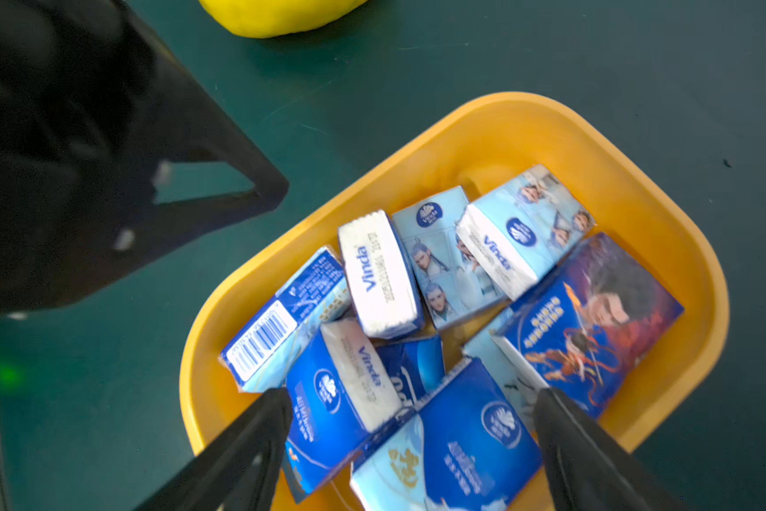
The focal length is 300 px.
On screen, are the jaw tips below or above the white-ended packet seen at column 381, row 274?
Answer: Below.
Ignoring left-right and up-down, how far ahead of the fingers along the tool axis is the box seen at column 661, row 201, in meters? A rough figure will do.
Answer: 0.08
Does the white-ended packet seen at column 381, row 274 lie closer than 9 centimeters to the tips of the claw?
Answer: Yep.
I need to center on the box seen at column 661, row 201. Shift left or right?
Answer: right
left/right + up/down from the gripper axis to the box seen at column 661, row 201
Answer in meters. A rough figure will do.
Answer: right by 0.13; up by 0.04
